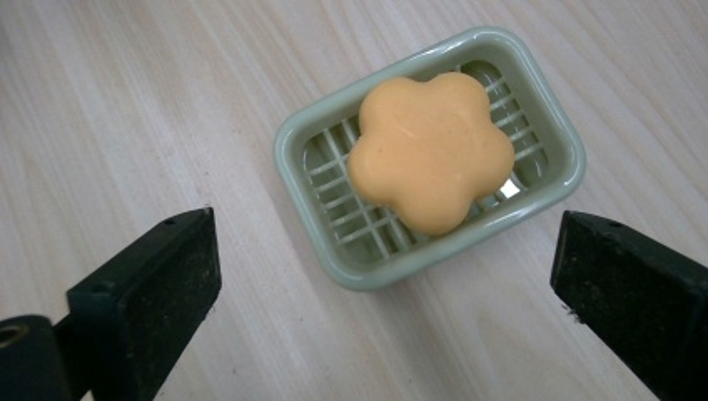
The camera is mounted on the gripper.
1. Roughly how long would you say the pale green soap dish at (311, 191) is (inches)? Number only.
4.8
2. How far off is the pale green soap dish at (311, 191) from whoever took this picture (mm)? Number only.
162
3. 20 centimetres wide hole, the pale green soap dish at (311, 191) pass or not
Yes
